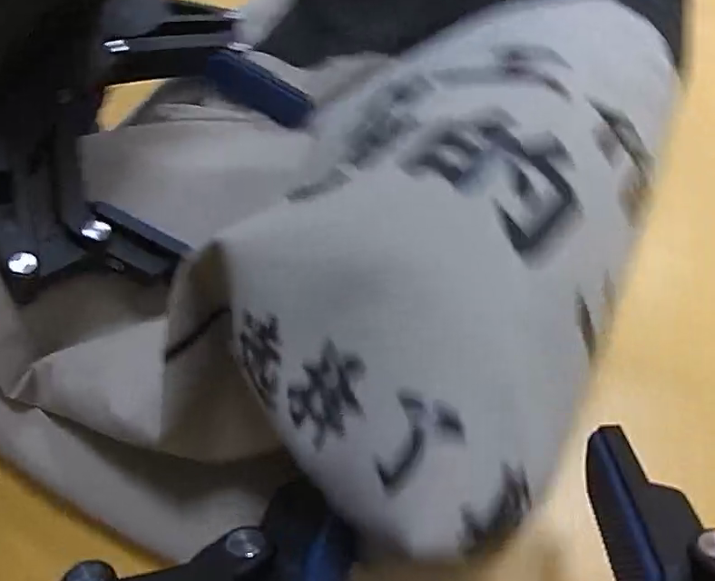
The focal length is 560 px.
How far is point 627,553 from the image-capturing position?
0.249 feet

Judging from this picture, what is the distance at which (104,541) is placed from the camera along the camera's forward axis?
0.15 metres

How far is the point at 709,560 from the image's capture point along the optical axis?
2.46 inches

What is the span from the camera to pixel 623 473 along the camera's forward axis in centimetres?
8.9

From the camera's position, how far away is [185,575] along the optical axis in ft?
0.24

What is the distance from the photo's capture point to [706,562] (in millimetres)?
62
